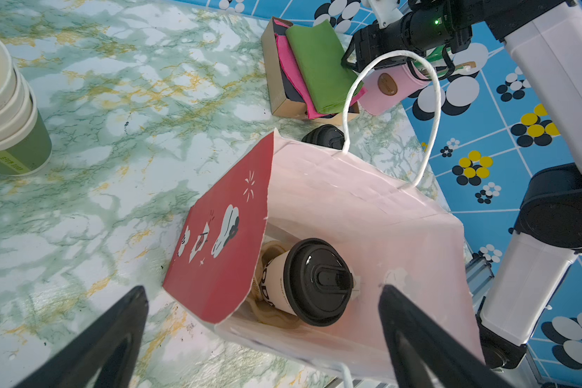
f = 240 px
side-to-side offset of the brown box located at (286, 107) from fingertips
I need it in centimeters. Right by 5.6 centimeters.
how far from the bag located at (297, 191) are the gripper tips right now
I need it in centimeters. Approx. 16.8 centimeters.
What's the range from the camera to the brown box located at (286, 107) (centimeters)? Approx. 47.9 centimeters.
